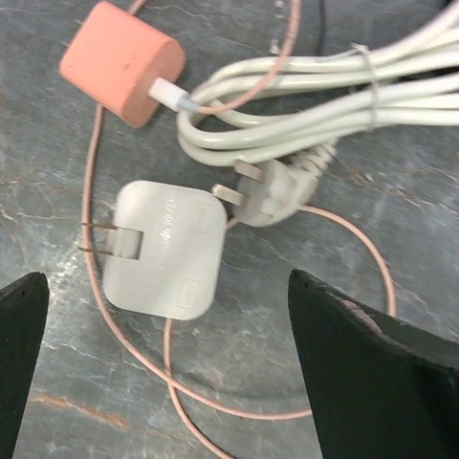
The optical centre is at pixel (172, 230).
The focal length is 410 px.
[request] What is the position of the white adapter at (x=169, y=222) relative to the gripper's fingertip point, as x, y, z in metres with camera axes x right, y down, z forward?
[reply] (0.001, -0.023, 0.053)
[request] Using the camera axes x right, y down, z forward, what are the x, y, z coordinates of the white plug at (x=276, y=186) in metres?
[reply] (0.048, -0.020, 0.188)
